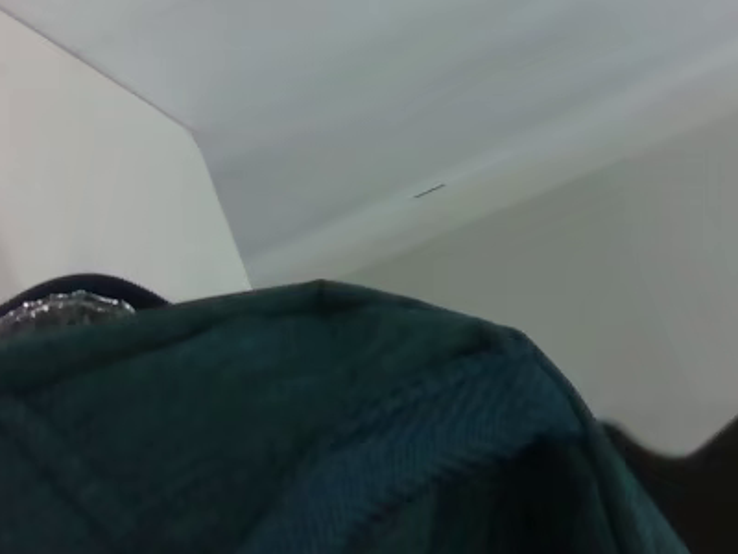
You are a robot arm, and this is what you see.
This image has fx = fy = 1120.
- Let me know the depth of the surface at <397, 144>.
- 1143 mm.
- Now find how far the surface at <262, 189> is from the surface at <513, 71>.
- 290 mm.
- Find the depth of the surface at <262, 189>.
- 1149 mm.
- How big is the depth gap between the surface at <624, 204> and the surface at <67, 106>?
- 867 mm.
- Between the surface at <462, 270> and the surface at <624, 204>, how far is it?
- 245 mm.
- Depth of the surface at <462, 270> minus depth of the surface at <506, 67>?
- 594 mm.
- i need the depth for the surface at <513, 71>
- 1022 mm.
